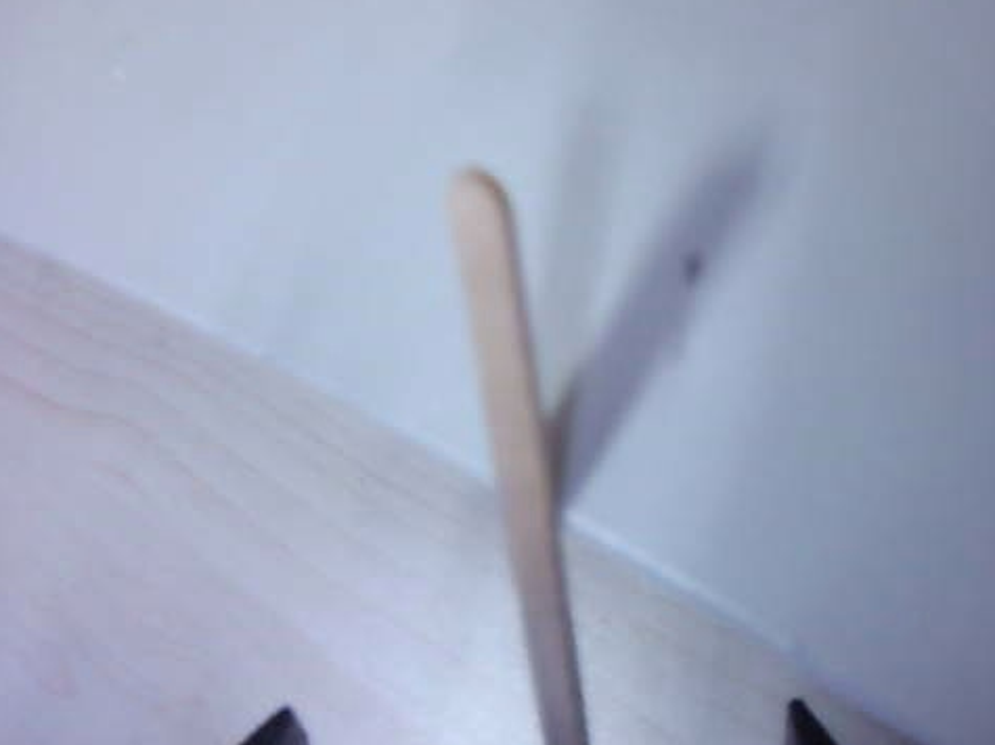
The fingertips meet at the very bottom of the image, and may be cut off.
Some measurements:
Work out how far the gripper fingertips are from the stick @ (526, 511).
The fingertips are 2.8 centimetres from the stick @ (526, 511).
